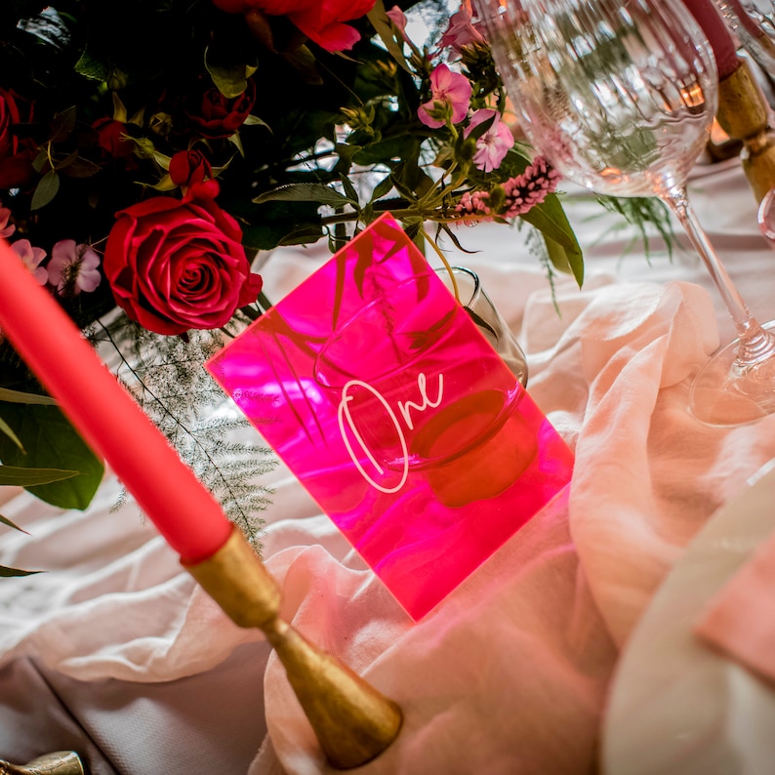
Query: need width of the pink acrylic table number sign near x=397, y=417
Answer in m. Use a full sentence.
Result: Side to side, the width of the pink acrylic table number sign near x=397, y=417 is about 0.110 metres.
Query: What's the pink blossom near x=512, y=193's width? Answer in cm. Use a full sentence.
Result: The pink blossom near x=512, y=193 has a width of 1.9 centimetres.
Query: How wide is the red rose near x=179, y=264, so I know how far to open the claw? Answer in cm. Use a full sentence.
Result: The red rose near x=179, y=264 measures 8.0 centimetres across.
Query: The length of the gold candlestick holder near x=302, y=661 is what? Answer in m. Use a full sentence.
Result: The physical length of the gold candlestick holder near x=302, y=661 comes to roughly 0.100 metres.
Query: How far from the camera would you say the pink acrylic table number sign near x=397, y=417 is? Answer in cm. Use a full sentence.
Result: In camera coordinates, the pink acrylic table number sign near x=397, y=417 has a depth of 52.5 centimetres.
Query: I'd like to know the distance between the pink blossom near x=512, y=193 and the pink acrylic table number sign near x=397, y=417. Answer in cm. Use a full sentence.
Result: From the pink blossom near x=512, y=193 to the pink acrylic table number sign near x=397, y=417 it is 13.5 centimetres.
